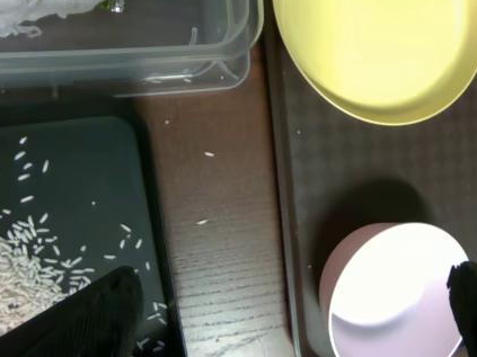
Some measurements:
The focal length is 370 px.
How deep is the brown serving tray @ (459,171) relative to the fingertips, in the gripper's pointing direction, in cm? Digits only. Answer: 21.3
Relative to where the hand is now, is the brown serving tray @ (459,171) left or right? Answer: right
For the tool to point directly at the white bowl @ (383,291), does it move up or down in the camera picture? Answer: down
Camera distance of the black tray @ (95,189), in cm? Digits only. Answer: 22.9
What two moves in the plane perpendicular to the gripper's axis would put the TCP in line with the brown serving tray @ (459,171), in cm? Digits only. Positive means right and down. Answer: (14.7, 8.3)
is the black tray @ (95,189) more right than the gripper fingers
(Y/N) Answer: N.
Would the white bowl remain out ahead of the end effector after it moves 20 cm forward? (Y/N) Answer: N.
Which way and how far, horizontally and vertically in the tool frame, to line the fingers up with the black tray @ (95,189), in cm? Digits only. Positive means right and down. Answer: (-12.4, 4.8)
